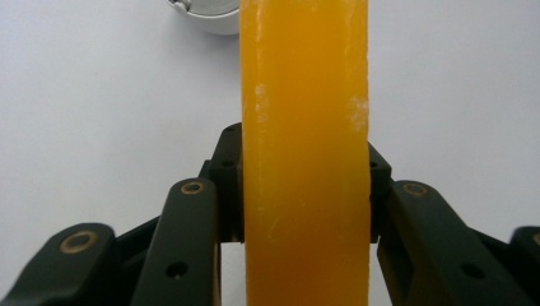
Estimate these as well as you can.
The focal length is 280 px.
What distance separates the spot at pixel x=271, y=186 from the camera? roughly 7.2 centimeters
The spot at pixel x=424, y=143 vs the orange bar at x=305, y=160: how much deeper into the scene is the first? roughly 14.0 centimeters
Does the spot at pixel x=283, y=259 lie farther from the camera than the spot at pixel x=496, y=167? no
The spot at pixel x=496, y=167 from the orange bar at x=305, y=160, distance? roughly 21.3 centimeters
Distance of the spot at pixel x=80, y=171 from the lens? roughly 21.6 centimeters
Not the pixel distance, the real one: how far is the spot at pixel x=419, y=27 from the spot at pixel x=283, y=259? roughly 22.7 centimeters
